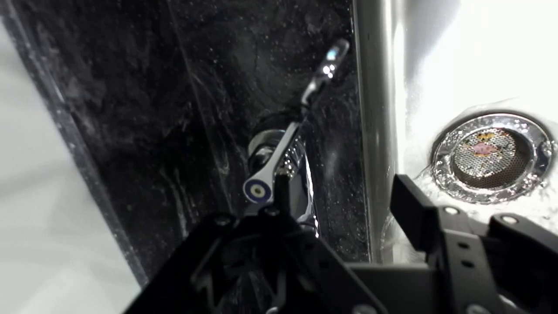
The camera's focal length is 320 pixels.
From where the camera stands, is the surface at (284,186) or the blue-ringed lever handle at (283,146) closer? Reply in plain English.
In this photo, of the surface at (284,186) and the blue-ringed lever handle at (283,146), the one closer to the camera is the surface at (284,186).
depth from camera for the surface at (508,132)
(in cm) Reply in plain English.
The depth of the surface at (508,132) is 34.0cm.
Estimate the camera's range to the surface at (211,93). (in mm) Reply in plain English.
The surface at (211,93) lies at roughly 238mm from the camera.
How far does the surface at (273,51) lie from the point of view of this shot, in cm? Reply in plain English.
The depth of the surface at (273,51) is 21.1cm.
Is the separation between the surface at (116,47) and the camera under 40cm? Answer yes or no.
Yes
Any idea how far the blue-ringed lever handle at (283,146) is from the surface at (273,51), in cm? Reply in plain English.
Between the blue-ringed lever handle at (283,146) and the surface at (273,51), the distance is 6.7cm.
